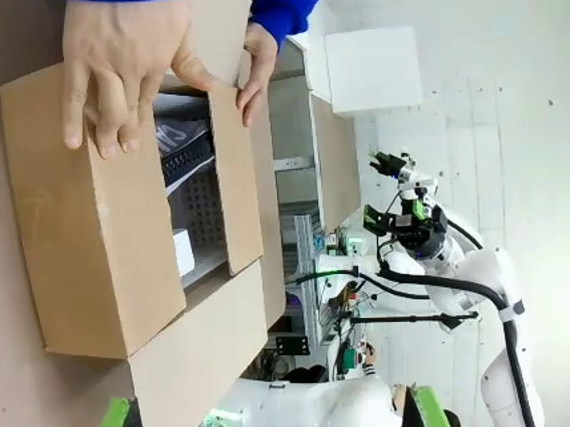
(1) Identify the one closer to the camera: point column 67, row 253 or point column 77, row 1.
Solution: point column 77, row 1
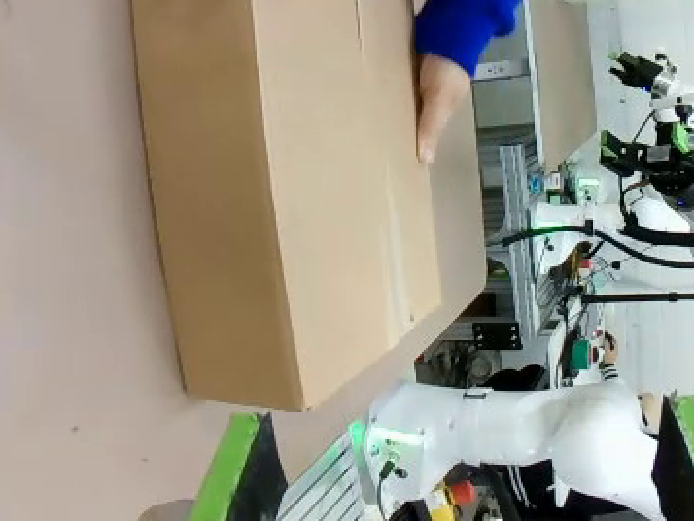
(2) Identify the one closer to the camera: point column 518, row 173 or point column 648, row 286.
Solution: point column 518, row 173
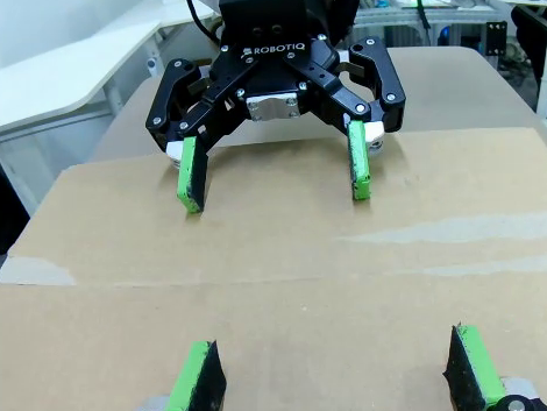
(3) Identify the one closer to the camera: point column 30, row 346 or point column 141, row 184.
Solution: point column 30, row 346
